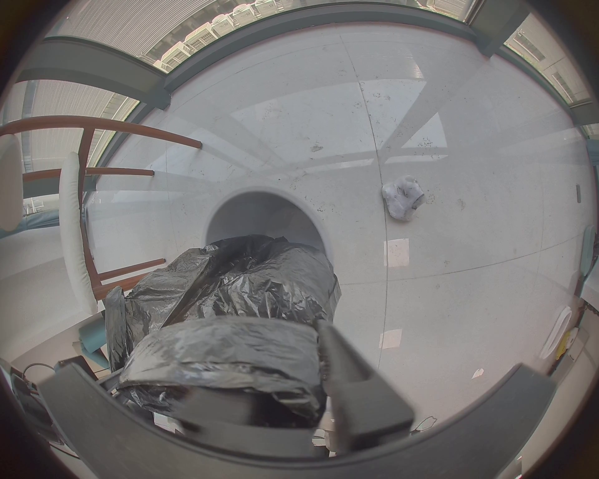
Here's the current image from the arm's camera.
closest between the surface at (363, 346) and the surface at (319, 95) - The surface at (319, 95)
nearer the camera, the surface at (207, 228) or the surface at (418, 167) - The surface at (207, 228)
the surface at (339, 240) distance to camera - 44 centimetres
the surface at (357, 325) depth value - 48 centimetres
